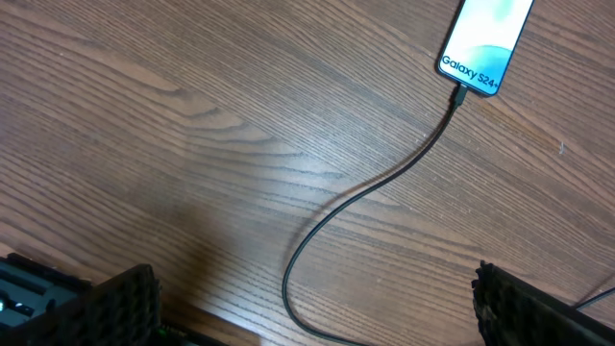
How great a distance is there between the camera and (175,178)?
30.2cm

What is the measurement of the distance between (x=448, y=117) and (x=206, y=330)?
1.066 ft

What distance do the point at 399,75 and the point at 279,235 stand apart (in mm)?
210

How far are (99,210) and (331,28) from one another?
0.29 meters

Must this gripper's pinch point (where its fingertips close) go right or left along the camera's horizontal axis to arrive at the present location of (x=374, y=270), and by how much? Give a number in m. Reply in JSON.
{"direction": "right", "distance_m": 0.071}

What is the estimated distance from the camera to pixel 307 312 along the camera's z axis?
320 mm

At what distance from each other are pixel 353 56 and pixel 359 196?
146 mm

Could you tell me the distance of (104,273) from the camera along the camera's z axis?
0.29 meters

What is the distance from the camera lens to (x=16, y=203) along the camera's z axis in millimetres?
284

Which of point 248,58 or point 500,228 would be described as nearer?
point 248,58

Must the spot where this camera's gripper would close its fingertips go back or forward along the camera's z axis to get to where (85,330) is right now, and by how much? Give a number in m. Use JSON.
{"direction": "back", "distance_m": 0.029}

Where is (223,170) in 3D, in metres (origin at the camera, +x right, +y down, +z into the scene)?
(-0.084, -0.003, 0.308)

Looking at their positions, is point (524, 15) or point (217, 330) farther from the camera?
point (524, 15)

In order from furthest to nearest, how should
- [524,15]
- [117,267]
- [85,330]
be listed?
[524,15]
[117,267]
[85,330]

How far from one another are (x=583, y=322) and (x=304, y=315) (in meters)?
0.29

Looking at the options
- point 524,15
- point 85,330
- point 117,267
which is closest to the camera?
point 85,330

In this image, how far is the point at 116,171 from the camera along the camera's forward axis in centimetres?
29.5

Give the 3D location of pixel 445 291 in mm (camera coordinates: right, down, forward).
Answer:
(151, 130, 341)

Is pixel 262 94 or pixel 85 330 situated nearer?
pixel 85 330

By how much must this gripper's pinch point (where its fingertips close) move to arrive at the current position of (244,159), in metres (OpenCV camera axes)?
(-0.062, -0.048, 0.216)

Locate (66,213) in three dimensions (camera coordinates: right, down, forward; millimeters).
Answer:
(-226, 38, 289)

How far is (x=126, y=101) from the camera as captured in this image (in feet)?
0.97

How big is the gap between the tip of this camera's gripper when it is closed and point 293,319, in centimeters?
25.0

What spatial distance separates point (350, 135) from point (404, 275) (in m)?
0.16

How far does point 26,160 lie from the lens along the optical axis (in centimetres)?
28.5

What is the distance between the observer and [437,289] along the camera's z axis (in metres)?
0.34

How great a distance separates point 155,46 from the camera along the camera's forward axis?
299mm
